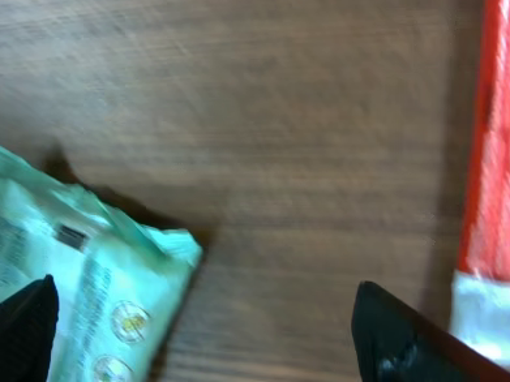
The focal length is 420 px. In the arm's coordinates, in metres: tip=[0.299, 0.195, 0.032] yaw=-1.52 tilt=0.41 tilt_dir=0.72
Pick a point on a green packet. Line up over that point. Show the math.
Green packet: pixel (42, 227)
Where the gripper would land: (240, 239)
Offset right in the image ≈ -0.058 m
Offset up in the image ≈ 0.006 m
Image right, in the arm's axes = (cos(yaw), sin(yaw)) = (cos(-1.52), sin(-1.52)) = (0.051, -0.999)
Image up, in the arm's axes = (-sin(yaw), cos(yaw)) = (0.999, 0.051)
Move = offset right · image right + offset up · image up = -0.058 · (0.051, -0.999) + 0.006 · (0.999, 0.051) = (0.003, 0.058) m
Goal = tip + move = (0.299, 0.195) + (0.003, 0.058) = (0.302, 0.253) m
Length of the move = √(0.003² + 0.058²) = 0.058 m
Lined up already (within 0.02 m)? 0.058 ≥ 0.02, so no
